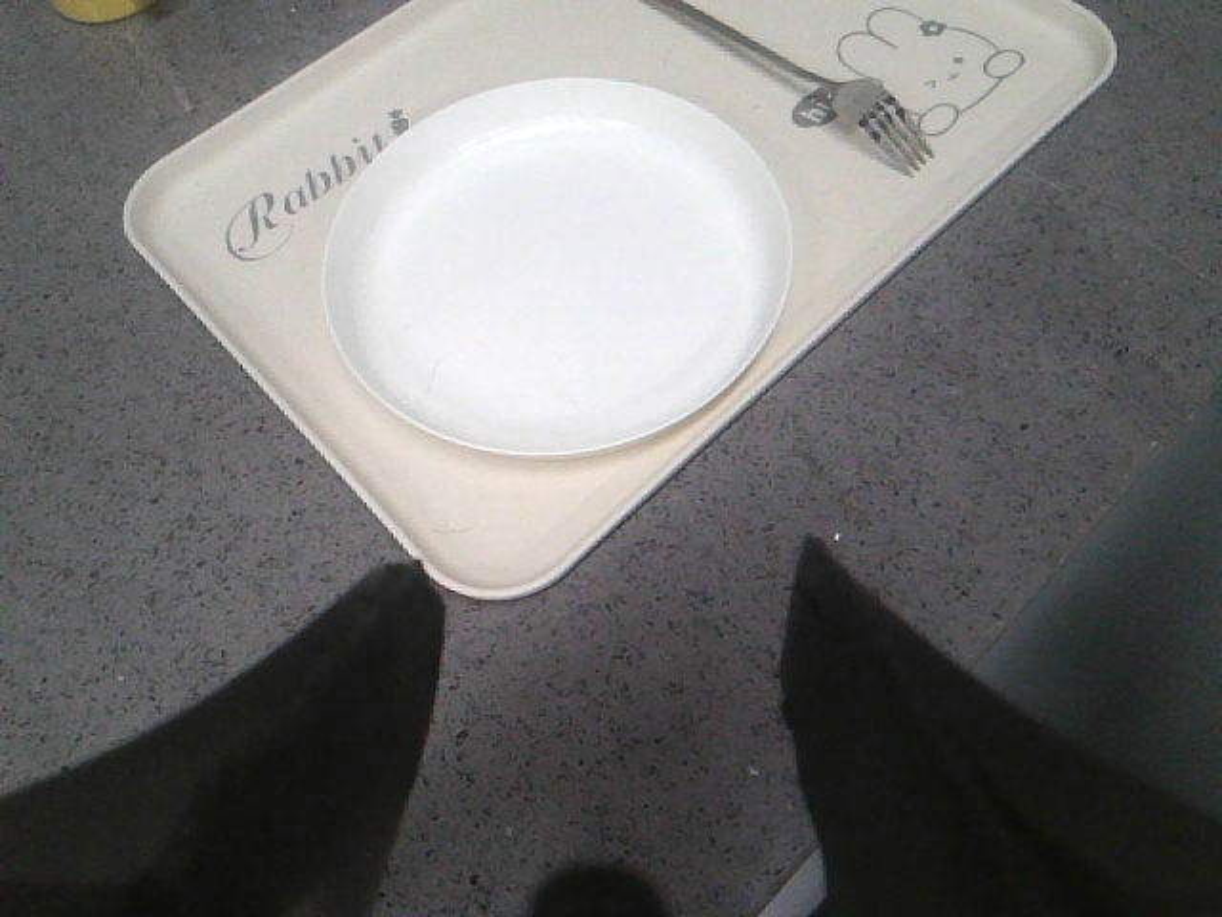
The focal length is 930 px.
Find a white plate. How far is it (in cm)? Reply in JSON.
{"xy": [558, 266], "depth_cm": 38.4}
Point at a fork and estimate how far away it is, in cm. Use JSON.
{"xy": [863, 100], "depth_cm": 41.5}
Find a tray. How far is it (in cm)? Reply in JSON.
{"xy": [231, 214], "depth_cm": 41.3}
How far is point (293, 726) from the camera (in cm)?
8.1
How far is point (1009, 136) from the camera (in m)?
0.403
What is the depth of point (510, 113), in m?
0.413
